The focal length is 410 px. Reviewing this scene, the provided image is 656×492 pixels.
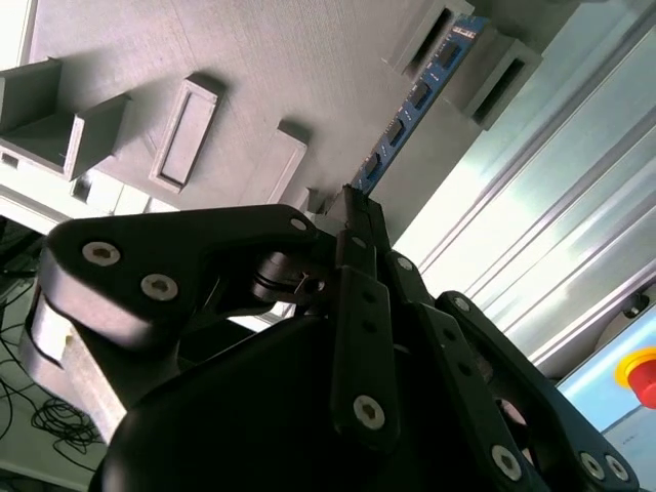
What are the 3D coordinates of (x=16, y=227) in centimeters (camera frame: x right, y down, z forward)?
(-79.6, -4.3, 103.1)

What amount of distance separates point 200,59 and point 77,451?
1984mm

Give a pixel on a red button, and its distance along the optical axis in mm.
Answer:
(640, 374), 234 mm

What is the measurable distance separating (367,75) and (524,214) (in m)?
0.120

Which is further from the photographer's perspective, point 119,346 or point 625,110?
point 625,110

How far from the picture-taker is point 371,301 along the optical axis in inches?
3.70

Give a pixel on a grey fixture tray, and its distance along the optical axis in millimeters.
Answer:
(187, 133), 198 millimeters

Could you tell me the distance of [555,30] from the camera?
178 millimetres

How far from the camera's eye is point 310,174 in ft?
0.712

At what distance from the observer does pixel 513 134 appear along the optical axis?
0.207 meters

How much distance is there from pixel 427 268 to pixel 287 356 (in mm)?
190

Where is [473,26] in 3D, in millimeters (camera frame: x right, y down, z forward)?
(51, -76, 141)

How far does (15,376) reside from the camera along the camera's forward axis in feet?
4.737

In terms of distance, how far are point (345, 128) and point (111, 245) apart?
14.9 centimetres

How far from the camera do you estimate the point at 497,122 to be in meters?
0.204

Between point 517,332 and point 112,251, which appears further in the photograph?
point 517,332

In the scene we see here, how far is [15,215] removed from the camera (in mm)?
245

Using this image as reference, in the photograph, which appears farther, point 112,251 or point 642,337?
point 642,337

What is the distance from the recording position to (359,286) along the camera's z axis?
9.5cm
